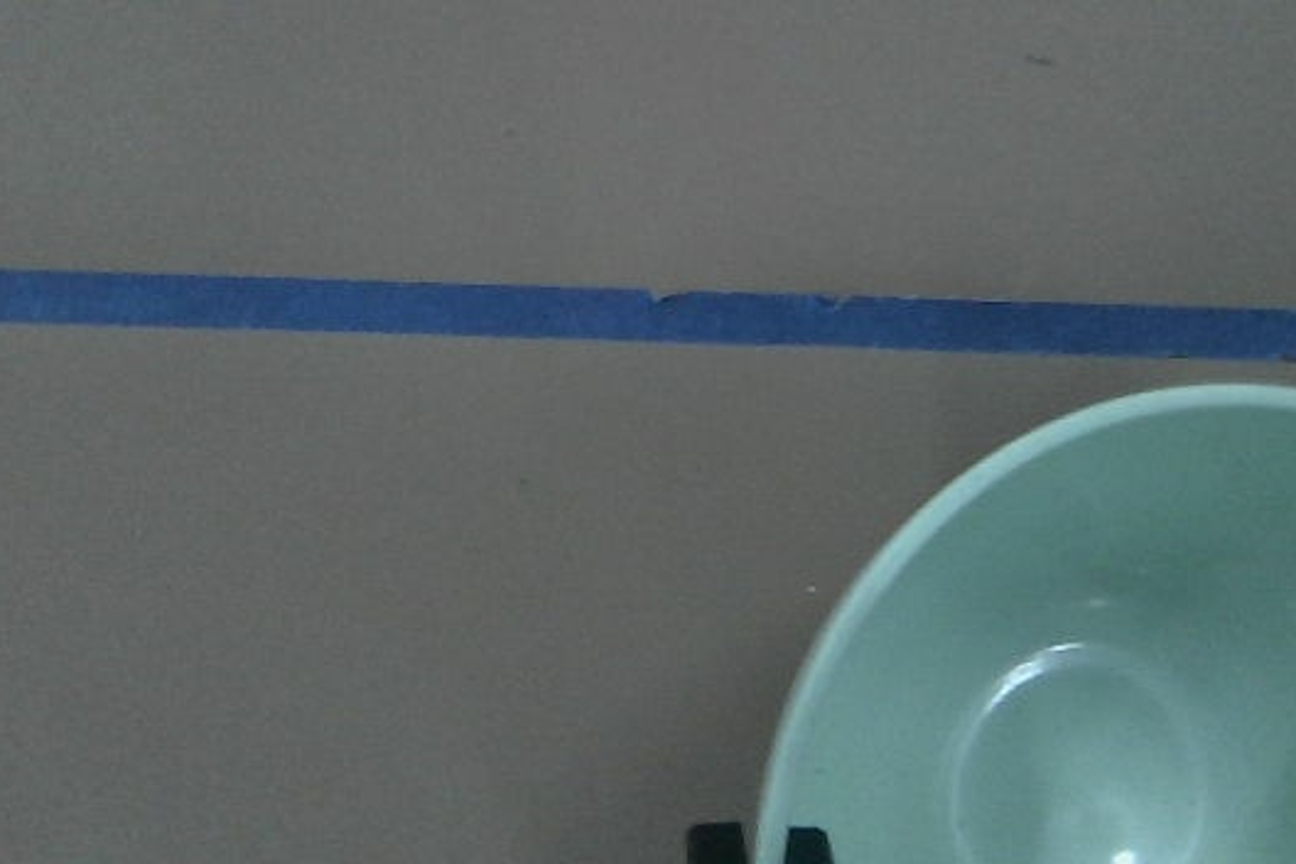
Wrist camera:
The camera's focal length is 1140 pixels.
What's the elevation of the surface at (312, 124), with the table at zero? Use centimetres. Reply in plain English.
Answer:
Measured up from the table, the surface at (312, 124) is at 0.0cm.
